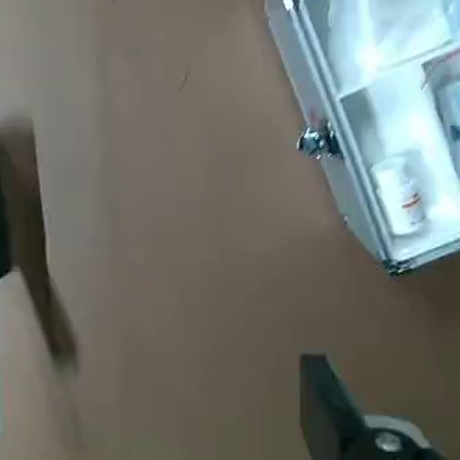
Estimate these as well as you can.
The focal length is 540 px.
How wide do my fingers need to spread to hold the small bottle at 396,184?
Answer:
~3.1 centimetres
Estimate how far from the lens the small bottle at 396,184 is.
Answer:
~43.3 centimetres
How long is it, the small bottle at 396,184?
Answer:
~6.3 centimetres
